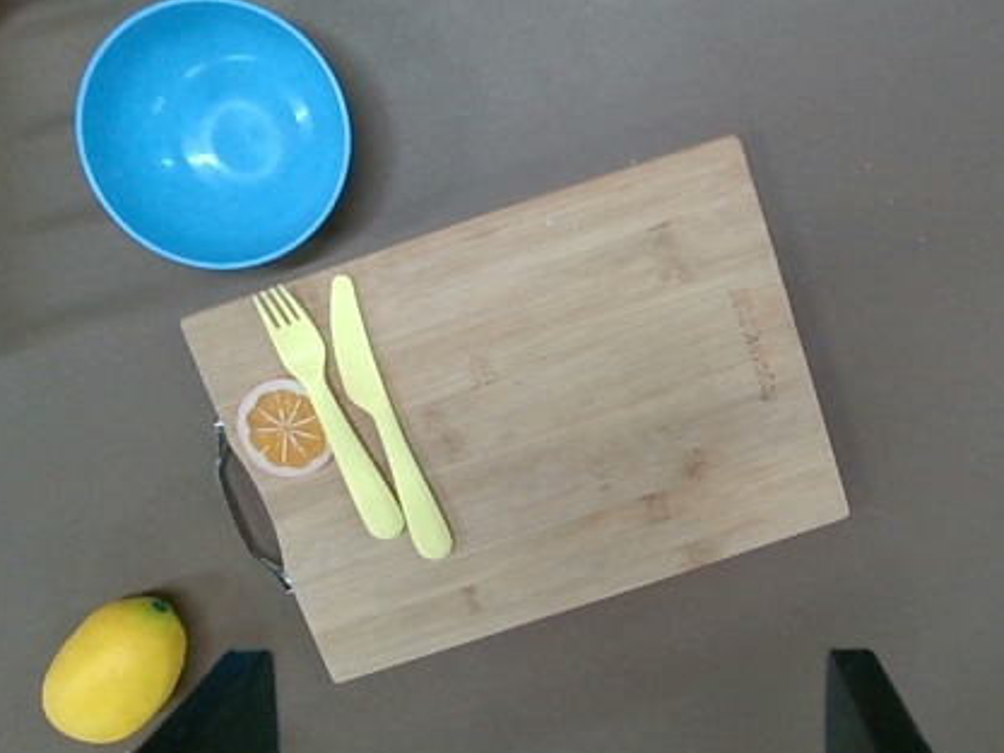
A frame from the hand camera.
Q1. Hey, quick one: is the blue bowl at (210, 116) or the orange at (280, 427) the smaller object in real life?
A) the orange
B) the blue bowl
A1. A) the orange

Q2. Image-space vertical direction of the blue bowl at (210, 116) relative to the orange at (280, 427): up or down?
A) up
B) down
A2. A) up

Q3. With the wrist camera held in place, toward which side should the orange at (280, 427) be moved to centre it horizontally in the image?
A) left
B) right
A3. B) right

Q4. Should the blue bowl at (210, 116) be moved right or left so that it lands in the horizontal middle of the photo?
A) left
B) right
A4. B) right

